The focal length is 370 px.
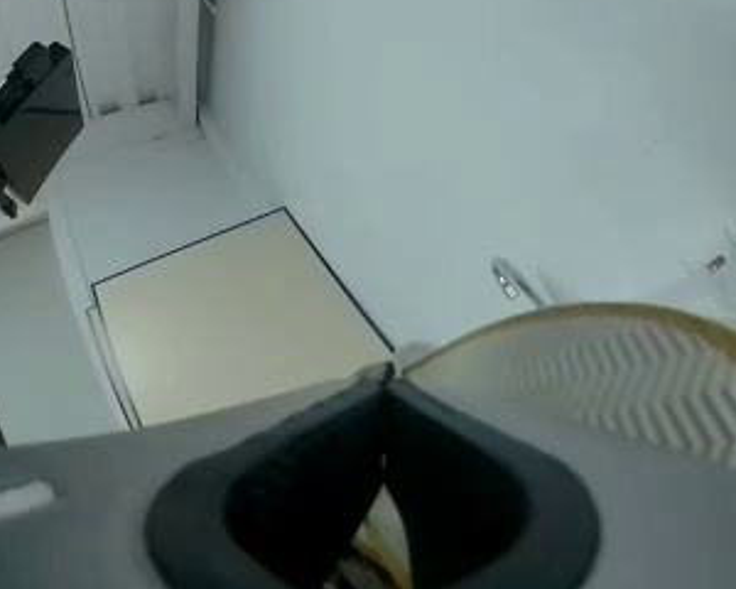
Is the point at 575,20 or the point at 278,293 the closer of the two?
the point at 575,20

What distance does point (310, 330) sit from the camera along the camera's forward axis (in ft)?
4.58

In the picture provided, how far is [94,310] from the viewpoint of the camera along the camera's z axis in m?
1.51

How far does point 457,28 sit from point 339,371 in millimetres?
1133

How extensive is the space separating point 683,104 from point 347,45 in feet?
2.62

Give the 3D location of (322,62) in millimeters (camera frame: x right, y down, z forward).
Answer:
(-143, -674, 939)

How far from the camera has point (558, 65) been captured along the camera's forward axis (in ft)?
1.58

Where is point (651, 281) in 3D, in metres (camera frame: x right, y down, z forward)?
(0.490, 0.001, 0.554)

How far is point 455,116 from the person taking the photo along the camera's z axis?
0.70m

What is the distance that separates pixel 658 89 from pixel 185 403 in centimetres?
148.6

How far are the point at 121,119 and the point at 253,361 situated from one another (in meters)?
1.62

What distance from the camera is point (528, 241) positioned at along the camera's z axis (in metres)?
0.72

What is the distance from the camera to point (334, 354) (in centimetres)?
137.3

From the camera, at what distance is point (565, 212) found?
0.62 meters

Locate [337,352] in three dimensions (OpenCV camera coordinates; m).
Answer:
(-0.111, 0.211, 1.379)

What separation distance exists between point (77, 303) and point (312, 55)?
1.54 meters

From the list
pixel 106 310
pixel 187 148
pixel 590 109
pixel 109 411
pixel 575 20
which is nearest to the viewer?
pixel 575 20

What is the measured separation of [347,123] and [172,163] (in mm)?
1412

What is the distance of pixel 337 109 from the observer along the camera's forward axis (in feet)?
3.25

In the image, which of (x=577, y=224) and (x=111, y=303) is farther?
(x=111, y=303)

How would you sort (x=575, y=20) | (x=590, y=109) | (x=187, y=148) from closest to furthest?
(x=575, y=20) → (x=590, y=109) → (x=187, y=148)

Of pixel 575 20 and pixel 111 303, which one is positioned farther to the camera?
pixel 111 303

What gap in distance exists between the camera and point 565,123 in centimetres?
53.0
